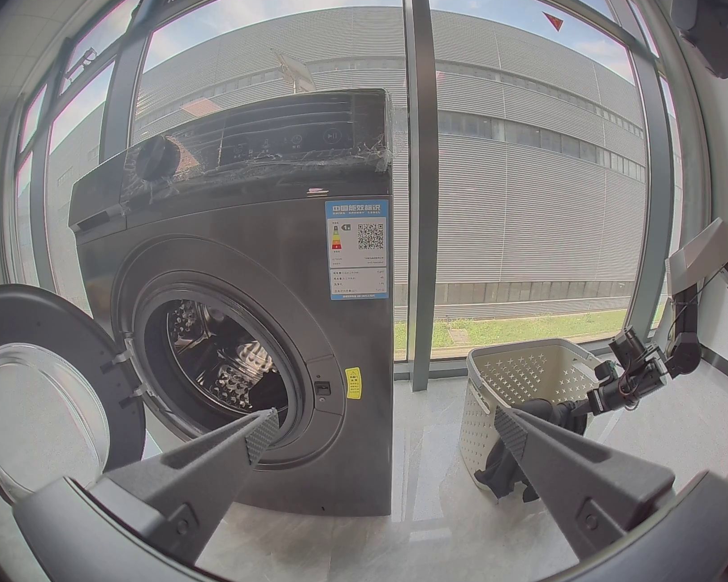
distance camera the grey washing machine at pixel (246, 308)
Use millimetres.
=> I'd estimate 282 millimetres.
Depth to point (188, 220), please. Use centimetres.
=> 24.2 centimetres, roughly.
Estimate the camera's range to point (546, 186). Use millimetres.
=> The camera is 778 millimetres from point (546, 186).
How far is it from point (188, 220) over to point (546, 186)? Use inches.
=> About 46.8 inches, straight-line.
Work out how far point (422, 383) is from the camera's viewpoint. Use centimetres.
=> The depth is 92.8 centimetres.
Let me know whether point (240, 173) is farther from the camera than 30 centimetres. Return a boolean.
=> false
